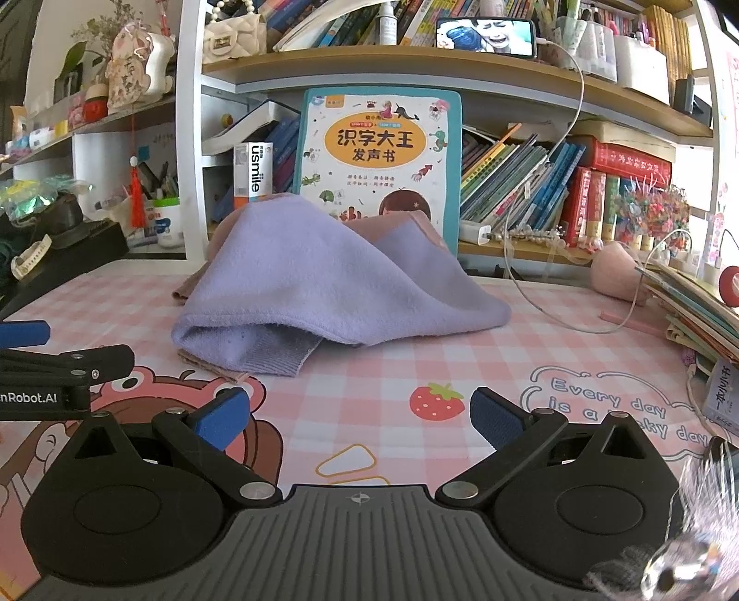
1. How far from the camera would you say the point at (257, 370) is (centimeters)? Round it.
24 centimeters
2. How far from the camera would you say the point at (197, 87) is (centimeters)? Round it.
42 centimeters
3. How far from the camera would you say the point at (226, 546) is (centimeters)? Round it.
4 centimeters
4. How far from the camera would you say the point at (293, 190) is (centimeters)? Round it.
48 centimeters
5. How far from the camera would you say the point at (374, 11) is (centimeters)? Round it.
41 centimeters
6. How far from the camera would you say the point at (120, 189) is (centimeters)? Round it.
70 centimeters
